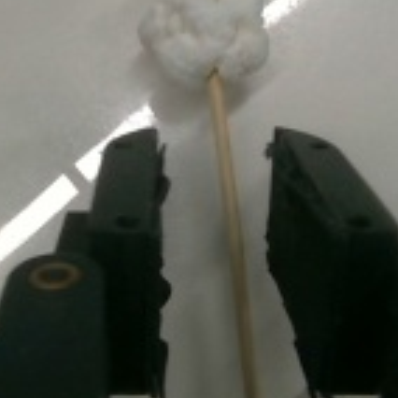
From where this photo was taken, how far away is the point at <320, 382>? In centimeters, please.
It's 7.5 centimeters away.

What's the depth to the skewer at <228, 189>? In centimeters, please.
Approximately 11.6 centimeters.

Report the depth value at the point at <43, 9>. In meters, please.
It's roughly 0.122 meters from the lens.

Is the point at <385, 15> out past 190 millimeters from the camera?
No.

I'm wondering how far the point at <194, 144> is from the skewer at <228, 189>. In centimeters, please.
About 1.3 centimeters, straight-line.

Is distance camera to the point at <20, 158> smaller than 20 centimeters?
Yes.

